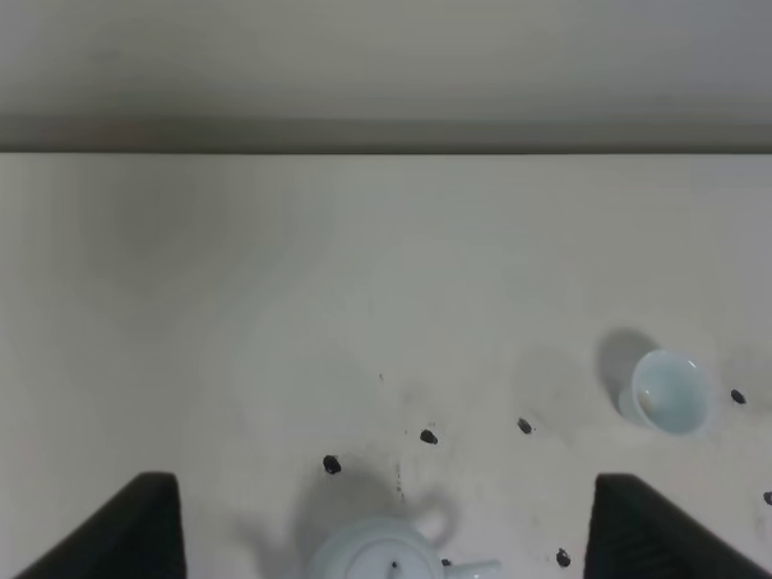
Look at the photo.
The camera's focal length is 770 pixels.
[request] Distance the end effector must still advance to draw even with the teapot?
[reply] 0.197 m
